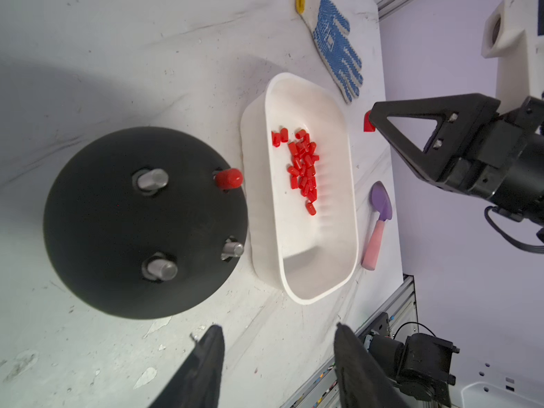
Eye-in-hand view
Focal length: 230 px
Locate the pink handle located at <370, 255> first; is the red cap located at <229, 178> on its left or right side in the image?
left
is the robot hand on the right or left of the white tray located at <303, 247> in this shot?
left
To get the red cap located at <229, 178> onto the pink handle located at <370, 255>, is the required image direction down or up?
down
